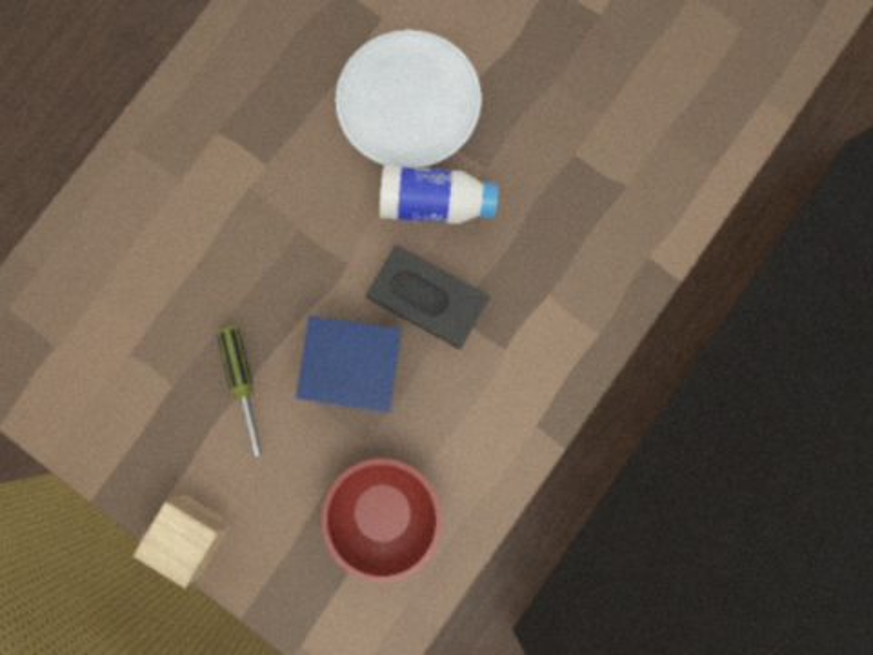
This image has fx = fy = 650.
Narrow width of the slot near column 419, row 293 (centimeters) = 2.7 centimeters
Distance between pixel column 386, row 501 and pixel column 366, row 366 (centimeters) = 12.2 centimeters
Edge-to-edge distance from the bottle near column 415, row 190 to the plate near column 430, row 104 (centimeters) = 0.8 centimeters
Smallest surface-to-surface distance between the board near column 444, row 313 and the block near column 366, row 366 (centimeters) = 1.4 centimeters
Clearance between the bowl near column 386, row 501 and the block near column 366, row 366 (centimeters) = 3.8 centimeters
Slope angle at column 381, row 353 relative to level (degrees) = 0°
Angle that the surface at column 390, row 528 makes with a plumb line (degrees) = 89°
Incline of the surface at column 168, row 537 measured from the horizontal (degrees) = 0°
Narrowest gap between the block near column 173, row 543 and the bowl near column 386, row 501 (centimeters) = 8.3 centimeters
